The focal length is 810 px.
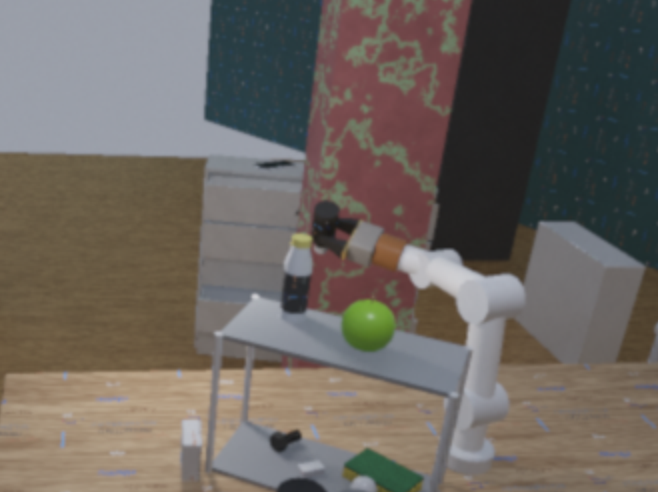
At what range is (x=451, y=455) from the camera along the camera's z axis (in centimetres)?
137.2

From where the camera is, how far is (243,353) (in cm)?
290.5

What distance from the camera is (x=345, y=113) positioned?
2228 millimetres

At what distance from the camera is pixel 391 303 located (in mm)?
2491

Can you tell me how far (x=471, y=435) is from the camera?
4.486 ft

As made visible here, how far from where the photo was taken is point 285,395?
153.6 centimetres

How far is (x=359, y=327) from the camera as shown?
1164mm

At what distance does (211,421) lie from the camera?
4.074ft

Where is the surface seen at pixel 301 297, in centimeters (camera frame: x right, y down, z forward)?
(-4.4, 7.9, 124.8)

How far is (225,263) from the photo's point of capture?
2791mm

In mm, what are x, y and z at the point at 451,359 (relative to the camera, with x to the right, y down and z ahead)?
(178, 168, 1216)

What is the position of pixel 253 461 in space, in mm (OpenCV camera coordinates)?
(-124, 356, 1310)

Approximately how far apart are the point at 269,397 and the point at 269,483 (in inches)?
10.81
